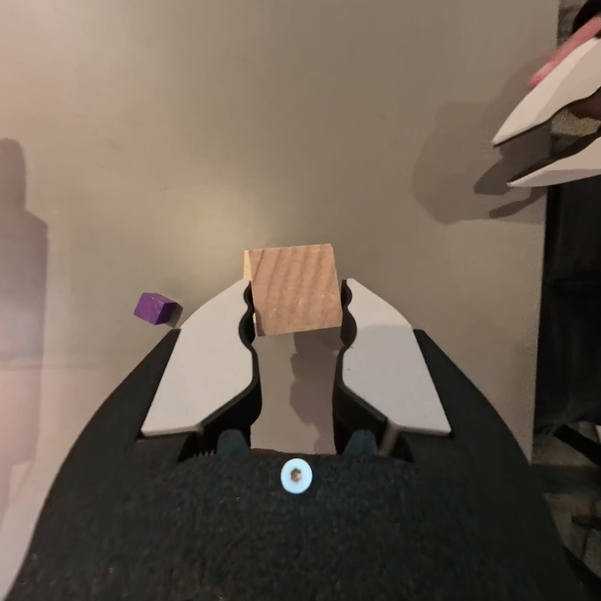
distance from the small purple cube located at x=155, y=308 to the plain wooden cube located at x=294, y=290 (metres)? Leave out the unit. 0.150
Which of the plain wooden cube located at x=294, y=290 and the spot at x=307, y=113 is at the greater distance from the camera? spot at x=307, y=113
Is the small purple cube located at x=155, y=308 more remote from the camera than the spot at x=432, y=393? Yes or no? Yes
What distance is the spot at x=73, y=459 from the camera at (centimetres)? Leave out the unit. 5.5
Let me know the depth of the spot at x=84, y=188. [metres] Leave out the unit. 0.224
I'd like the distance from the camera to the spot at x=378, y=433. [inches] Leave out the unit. 2.5
